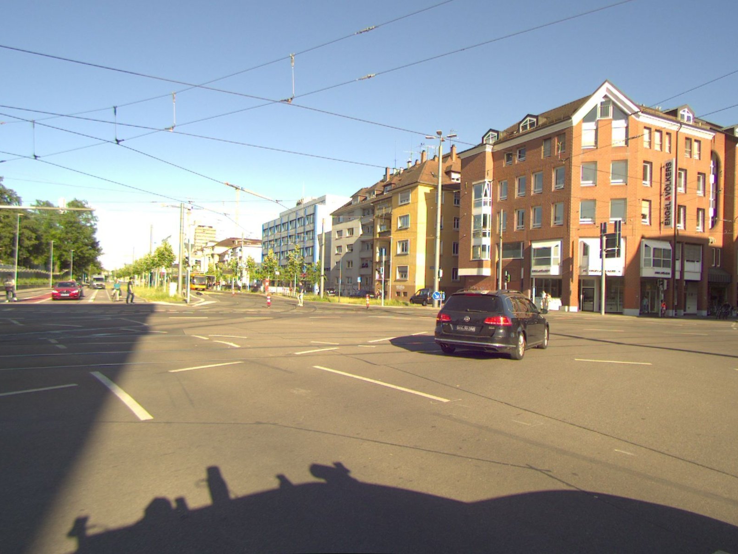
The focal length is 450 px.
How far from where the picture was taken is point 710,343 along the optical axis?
14791 millimetres

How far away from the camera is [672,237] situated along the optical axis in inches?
1708

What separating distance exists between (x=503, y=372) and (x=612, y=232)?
3531 centimetres

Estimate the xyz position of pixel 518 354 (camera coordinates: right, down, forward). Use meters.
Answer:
(3.35, 1.67, 10.42)

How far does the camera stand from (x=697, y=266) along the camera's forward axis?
1784 inches

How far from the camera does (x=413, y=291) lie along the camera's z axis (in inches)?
2327

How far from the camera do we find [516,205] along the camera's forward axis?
47290mm

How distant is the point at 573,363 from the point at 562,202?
37050mm

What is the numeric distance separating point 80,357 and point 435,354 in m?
6.83

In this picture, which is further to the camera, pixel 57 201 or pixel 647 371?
pixel 57 201

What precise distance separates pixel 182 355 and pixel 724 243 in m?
55.7

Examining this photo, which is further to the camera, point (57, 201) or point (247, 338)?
point (57, 201)

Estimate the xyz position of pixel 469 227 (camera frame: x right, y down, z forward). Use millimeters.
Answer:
(11206, -5325, 51659)

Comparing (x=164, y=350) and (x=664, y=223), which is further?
(x=664, y=223)

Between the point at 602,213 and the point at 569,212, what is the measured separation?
2635 millimetres

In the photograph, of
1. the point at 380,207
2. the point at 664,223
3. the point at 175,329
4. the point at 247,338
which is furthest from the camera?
the point at 380,207

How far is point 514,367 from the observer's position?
8.62 m

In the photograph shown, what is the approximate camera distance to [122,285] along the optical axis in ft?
91.6

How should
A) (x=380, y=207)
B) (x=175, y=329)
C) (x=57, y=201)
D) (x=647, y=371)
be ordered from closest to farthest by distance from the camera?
(x=647, y=371), (x=175, y=329), (x=57, y=201), (x=380, y=207)

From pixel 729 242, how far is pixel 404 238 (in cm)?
3428

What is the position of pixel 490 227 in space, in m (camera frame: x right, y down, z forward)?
(13.18, -5.15, 50.20)

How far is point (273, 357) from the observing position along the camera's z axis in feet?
28.7

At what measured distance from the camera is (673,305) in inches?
1717
